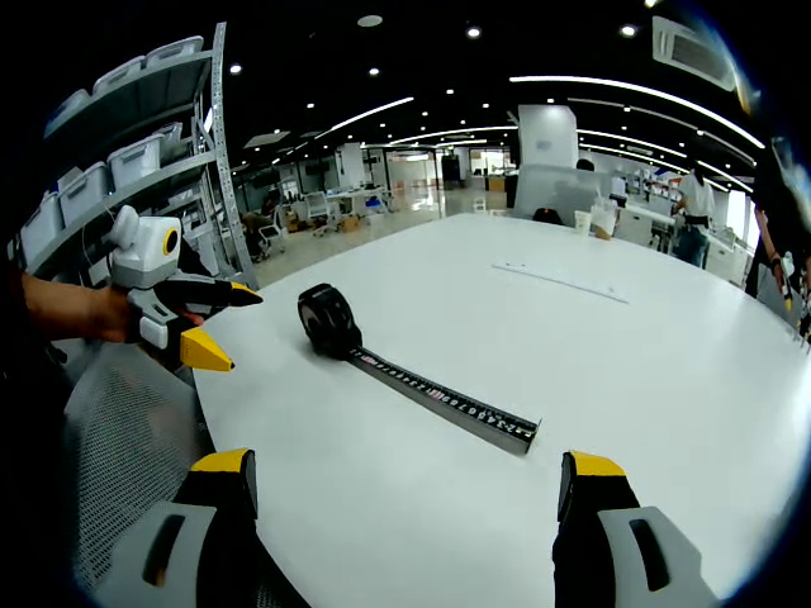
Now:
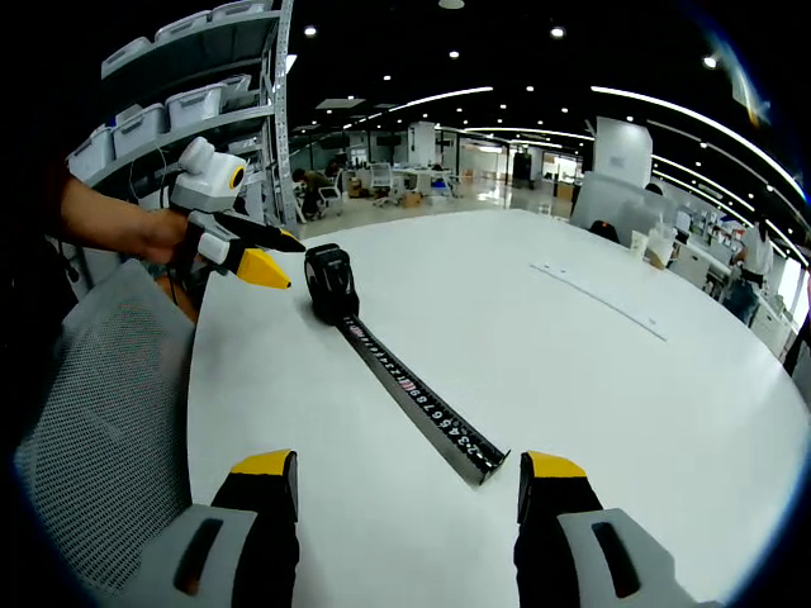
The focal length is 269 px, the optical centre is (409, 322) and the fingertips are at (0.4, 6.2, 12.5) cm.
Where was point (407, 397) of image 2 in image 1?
[441, 404]
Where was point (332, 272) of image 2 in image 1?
[334, 310]
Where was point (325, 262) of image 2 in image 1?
[324, 303]
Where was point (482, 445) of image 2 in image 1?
[517, 423]
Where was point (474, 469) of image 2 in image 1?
[518, 442]
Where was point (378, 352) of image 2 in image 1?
[397, 374]
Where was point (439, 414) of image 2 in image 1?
[473, 410]
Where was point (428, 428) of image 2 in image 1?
[470, 424]
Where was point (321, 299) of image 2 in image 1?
[324, 338]
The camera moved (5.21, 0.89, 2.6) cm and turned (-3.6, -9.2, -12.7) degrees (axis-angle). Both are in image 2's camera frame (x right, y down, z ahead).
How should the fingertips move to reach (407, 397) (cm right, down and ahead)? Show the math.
Match in image 1: (441, 404)
Lens distortion: small
Without the rotation = (441, 404) rotated by (3.6, 9.2, 12.7) degrees = (467, 398)
Parallax in x = 467 - 407 = 60 px
Pixels from centre = 467 - 409 = 58 px
Depth = (focal length * move right - pixels from centre * move ahead) / parallax = (269 * 5.21 - 58 * 2.6) / 60 = (1401.49 - 150.8) / 60 = 1250.69 / 60 = 20.8 cm
Right of the camera ≈ -0.1 cm
Down from the camera ≈ 6.0 cm
From the fingertips = (right, down, depth) - fingertips = (-0.1, 6.0, 20.8) - (0.4, 6.2, 12.5) = (-0.5, -0.2, 8.3) cm
Would the fingertips close on that exact spot? no
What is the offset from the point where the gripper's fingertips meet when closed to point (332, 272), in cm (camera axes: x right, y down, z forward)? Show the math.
Match in image 1: (334, 310)
Lens distortion: small
Without the rotation = (334, 310) rotated by (3.6, 9.2, 12.7) degrees = (384, 283)
Parallax in x = 384 - 332 = 52 px
Pixels from centre = 384 - 409 = -25 px
Depth = (focal length * move right - pixels from centre * move ahead) / parallax = (269 * 5.21 - (-25) * 2.6) / 52 = (1401.49 - (-65)) / 52 = 1466.49 / 52 = 28.2 cm
Right of the camera ≈ -8.3 cm
Down from the camera ≈ -5.4 cm
From the fingertips = (right, down, depth) - fingertips = (-8.3, -5.4, 28.2) - (0.4, 6.2, 12.5) = (-8.7, -11.6, 15.7) cm
Would the fingertips close on that exact spot? no
